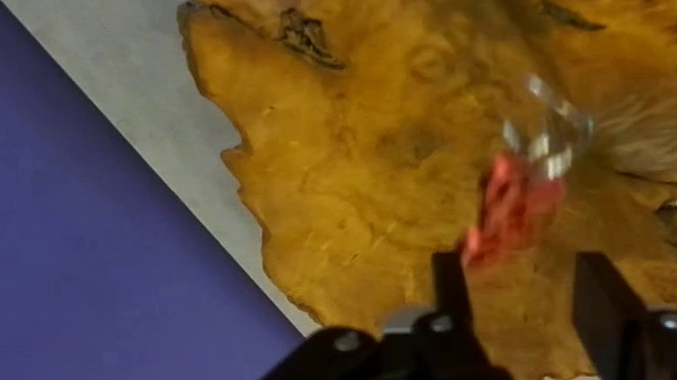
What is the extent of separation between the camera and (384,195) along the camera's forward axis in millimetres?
356

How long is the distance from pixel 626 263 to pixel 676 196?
55 millimetres

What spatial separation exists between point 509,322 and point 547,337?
24 millimetres

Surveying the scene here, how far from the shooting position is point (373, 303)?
0.397 meters

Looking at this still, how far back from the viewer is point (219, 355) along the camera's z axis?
0.455m

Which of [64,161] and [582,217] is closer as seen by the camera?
[582,217]

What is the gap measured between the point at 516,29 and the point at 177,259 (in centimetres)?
27.7

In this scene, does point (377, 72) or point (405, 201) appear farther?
point (405, 201)

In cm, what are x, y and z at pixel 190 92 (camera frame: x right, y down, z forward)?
(-8.0, -5.3, 36.3)

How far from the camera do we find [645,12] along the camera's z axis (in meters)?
0.216

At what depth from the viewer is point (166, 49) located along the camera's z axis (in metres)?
0.346

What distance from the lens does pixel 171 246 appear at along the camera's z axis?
1.427 ft

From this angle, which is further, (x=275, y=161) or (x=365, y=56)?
(x=275, y=161)

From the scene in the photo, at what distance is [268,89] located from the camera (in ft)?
0.982

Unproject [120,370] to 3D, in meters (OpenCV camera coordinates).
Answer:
(-0.132, 0.111, 0.400)

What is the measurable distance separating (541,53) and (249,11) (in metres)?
0.119

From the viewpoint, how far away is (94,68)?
37.4 centimetres

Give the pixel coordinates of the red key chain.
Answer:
(510, 210)
